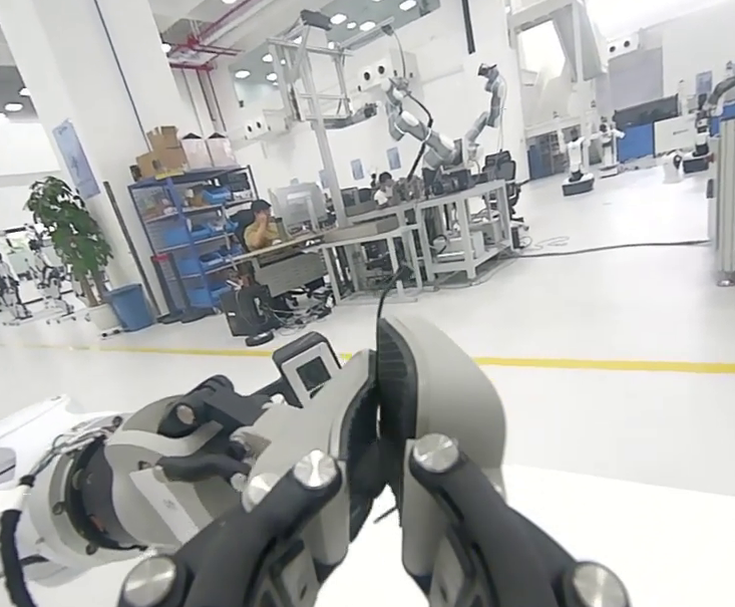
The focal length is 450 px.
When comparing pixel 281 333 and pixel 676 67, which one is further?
pixel 676 67

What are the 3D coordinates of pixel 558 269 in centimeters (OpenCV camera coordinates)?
(157.5, -25.7, 369.5)

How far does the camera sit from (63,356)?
15.021 feet

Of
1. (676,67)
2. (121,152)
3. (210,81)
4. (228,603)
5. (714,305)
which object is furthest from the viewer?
(210,81)

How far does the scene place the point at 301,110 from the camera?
164.23 inches

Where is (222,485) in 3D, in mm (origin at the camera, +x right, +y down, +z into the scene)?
(-55, 69, 163)

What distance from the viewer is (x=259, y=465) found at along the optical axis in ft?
0.283

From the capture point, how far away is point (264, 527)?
0.236 feet

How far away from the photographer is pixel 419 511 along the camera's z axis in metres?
0.083

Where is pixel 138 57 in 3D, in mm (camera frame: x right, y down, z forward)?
(-2230, -2361, 4668)

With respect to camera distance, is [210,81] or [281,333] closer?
[281,333]

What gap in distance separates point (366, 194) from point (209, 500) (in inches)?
167.39

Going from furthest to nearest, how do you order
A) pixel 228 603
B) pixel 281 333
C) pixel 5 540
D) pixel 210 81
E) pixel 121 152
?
pixel 210 81
pixel 121 152
pixel 281 333
pixel 5 540
pixel 228 603

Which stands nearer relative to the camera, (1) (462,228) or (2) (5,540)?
(2) (5,540)

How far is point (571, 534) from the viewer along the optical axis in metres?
0.402

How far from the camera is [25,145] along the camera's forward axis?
6.504 metres

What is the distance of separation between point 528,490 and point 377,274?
381.1cm

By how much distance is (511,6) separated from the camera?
610.9cm

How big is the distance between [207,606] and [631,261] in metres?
3.946

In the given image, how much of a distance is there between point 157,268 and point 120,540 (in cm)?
512.8

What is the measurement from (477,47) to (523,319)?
15.634 feet

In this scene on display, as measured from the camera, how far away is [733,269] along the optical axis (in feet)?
8.331

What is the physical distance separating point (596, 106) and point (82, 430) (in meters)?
7.314
